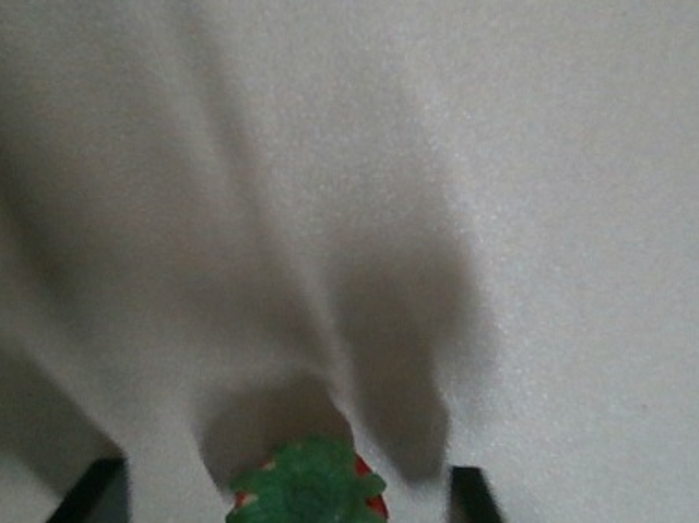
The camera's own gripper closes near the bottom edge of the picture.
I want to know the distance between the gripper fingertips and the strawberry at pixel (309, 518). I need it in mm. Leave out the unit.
32
